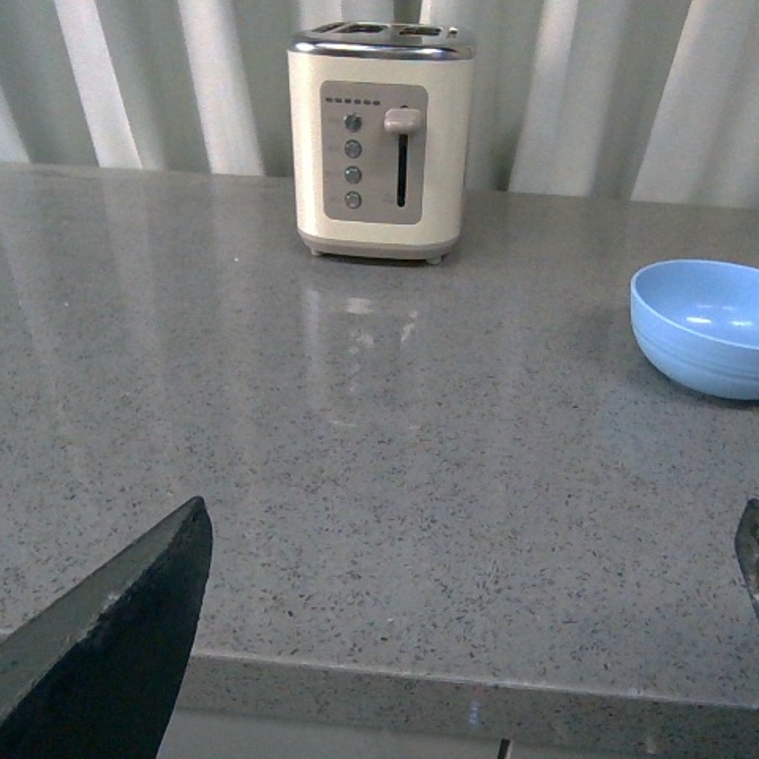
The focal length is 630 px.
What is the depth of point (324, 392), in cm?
39.2
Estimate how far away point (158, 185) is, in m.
0.784
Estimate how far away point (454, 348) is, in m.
0.448
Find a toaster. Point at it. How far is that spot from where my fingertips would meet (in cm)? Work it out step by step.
Where the fingertips would meet: pixel (464, 522), depth ≈ 10.2 cm
Toaster: pixel (380, 90), depth ≈ 47.8 cm
Ahead = object depth − fingertip depth = 47.8 − 10.2 = 37.6 cm
Right of the fingertips ≈ -3.1 cm
Down from the fingertips ≈ -24.8 cm
Total distance = √(ahead² + right² + down²) = √(37.6² + (-3.1)² + (-24.8)²) = 45.1 cm
